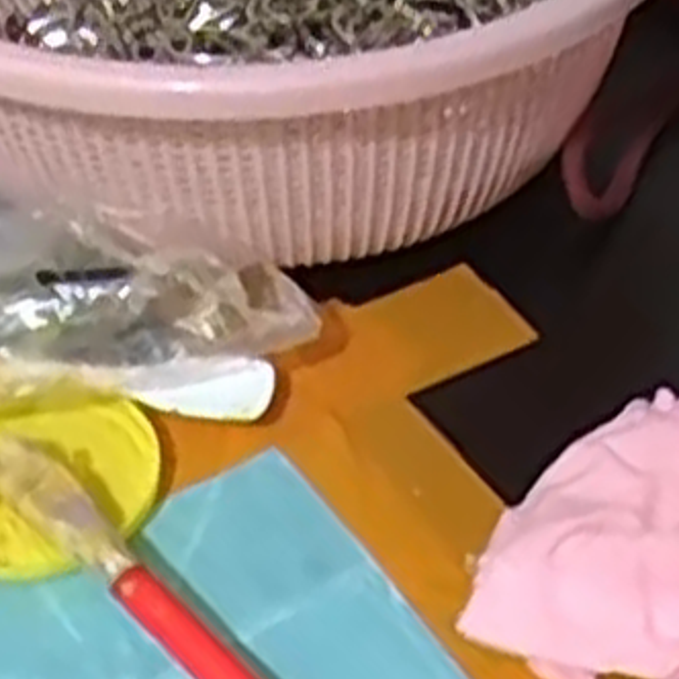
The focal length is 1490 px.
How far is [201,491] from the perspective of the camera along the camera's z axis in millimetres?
410

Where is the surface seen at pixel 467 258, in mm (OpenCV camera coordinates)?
(42, -26, 485)

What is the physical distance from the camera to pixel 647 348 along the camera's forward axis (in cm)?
50.4

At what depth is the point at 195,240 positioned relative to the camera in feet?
1.450

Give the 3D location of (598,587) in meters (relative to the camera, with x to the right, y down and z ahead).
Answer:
(0.058, 0.055, 0.327)

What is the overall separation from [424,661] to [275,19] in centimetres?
28.8

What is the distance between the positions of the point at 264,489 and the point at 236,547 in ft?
0.072

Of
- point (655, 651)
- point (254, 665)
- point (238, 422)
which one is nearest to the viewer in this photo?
point (655, 651)

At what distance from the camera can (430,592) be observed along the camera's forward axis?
0.378m

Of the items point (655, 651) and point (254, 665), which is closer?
point (655, 651)

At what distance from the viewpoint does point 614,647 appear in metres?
0.323

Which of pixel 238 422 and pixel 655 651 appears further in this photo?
pixel 238 422

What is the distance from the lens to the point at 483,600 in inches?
13.18

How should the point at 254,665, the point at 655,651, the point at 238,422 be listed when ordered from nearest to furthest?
1. the point at 655,651
2. the point at 254,665
3. the point at 238,422

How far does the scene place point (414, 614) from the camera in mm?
373

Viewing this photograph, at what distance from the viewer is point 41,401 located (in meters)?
0.426

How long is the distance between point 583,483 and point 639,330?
0.545 ft

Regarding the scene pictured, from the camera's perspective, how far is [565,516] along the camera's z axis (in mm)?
341

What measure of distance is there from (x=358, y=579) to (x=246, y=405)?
67mm

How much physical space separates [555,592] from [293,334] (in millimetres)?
131

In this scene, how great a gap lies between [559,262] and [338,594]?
0.532ft

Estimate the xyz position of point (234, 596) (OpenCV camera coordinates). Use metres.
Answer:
(-0.027, 0.065, 0.381)

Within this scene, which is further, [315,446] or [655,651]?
[315,446]
